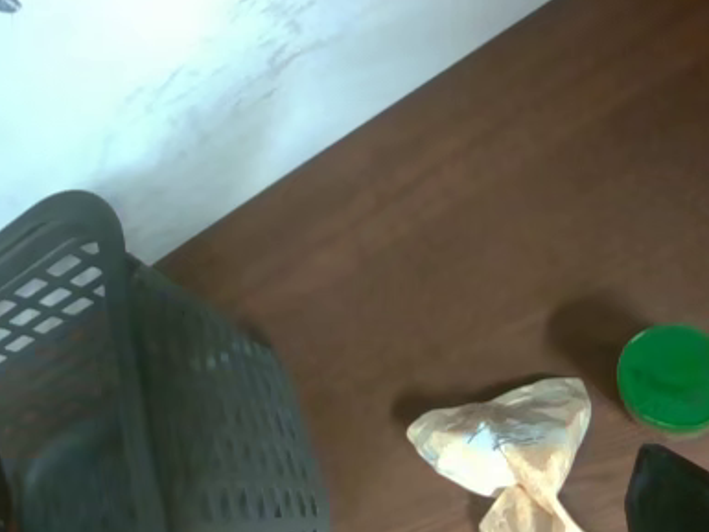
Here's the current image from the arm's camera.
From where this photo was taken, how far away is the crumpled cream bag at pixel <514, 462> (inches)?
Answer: 16.5
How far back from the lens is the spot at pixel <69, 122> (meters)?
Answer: 0.525
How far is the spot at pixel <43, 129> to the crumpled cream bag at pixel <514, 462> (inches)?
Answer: 18.9
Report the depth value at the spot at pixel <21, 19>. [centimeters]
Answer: 43.5
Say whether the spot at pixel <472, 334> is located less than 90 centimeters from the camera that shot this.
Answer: Yes
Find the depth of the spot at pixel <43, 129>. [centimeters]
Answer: 52.2
